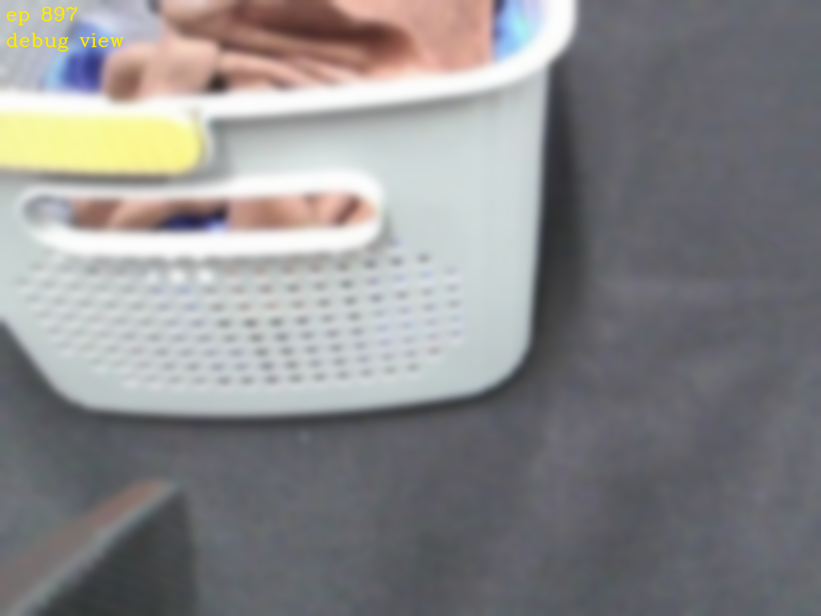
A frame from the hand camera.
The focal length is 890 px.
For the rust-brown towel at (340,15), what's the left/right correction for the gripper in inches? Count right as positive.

-3.7

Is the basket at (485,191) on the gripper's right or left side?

left

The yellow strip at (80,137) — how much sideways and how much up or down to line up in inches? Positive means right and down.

[-5.4, -1.0]

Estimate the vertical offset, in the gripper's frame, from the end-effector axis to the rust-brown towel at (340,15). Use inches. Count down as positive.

-2.1

